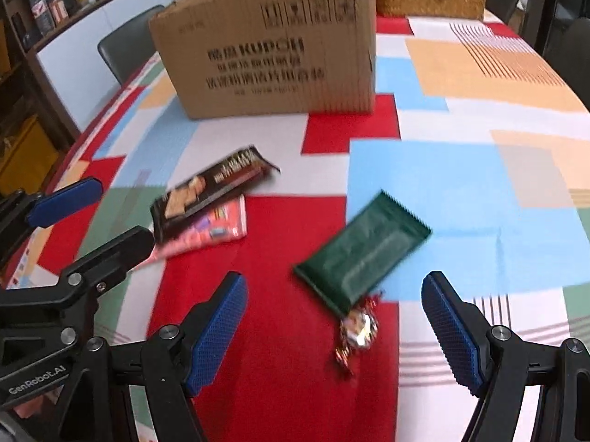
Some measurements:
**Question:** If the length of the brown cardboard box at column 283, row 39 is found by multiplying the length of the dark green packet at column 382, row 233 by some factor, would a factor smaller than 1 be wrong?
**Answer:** yes

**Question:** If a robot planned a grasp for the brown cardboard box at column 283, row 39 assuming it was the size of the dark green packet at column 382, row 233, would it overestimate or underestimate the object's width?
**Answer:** underestimate

